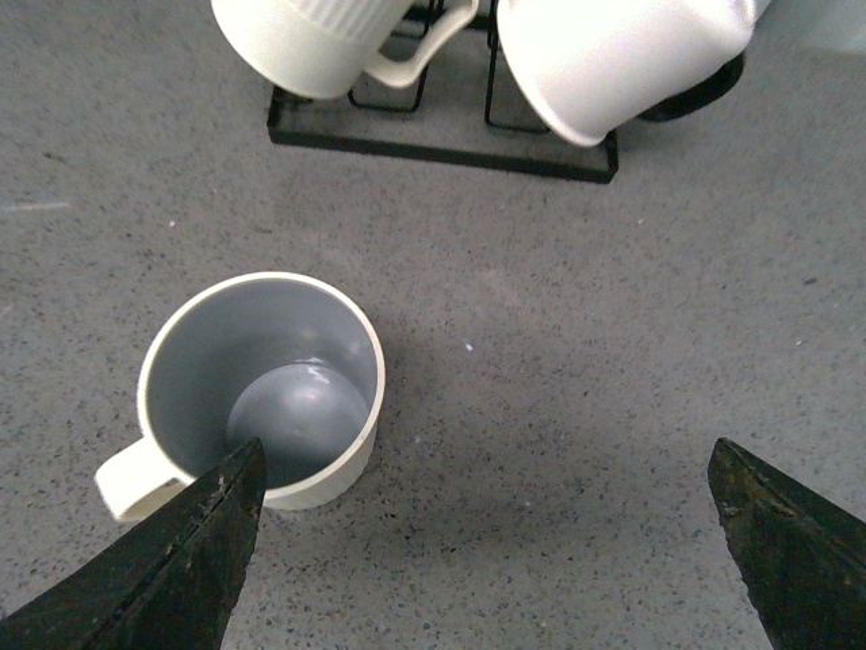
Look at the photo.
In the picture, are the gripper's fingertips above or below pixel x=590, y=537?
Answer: above
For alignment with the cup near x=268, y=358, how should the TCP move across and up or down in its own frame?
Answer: 3.5 inches left, 2.9 inches down
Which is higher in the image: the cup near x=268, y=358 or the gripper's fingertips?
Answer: the cup near x=268, y=358
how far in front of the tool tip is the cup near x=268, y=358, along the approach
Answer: ~5.7 inches
